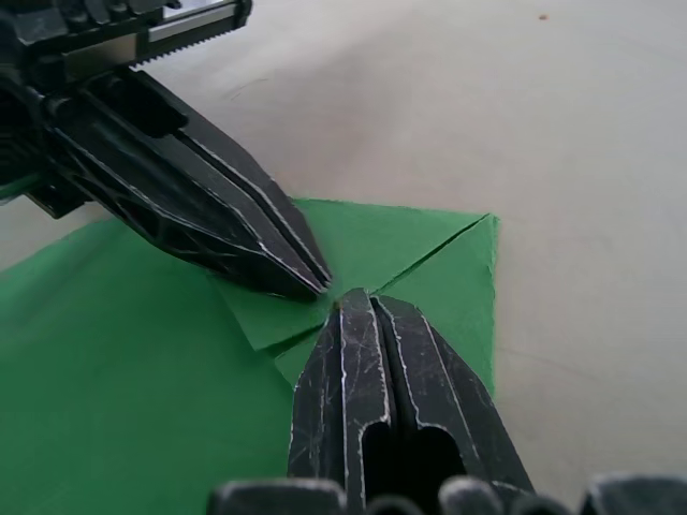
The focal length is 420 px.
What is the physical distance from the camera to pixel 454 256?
4.31 inches

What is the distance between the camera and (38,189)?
0.11m

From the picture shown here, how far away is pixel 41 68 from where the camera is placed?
0.08 metres

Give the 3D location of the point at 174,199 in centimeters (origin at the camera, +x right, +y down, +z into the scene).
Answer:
(-3.8, -1.3, 9.5)

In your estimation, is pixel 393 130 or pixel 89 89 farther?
pixel 393 130

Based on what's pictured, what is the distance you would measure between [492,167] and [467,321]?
5.4cm

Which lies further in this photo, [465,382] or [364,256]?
[364,256]

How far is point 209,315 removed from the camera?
0.352 ft

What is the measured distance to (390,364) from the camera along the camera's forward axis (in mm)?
67

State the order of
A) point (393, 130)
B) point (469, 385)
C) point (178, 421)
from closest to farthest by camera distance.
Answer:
point (469, 385) → point (178, 421) → point (393, 130)

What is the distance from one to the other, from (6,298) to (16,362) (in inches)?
0.89

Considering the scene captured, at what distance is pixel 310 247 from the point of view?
10.2cm

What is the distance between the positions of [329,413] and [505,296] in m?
0.06

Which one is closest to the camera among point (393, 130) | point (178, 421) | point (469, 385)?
point (469, 385)

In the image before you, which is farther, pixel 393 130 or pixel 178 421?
pixel 393 130

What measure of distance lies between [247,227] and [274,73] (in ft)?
0.31

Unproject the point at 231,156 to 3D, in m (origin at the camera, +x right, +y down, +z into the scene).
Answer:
(-0.028, -0.024, 0.104)

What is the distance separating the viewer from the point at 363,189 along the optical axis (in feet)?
0.42

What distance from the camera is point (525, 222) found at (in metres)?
0.12

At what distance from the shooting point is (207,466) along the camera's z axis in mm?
85

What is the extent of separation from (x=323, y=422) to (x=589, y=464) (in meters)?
0.06

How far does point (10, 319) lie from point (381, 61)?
5.91 inches

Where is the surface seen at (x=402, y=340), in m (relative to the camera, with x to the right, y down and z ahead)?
(0.009, 0.014, 0.070)
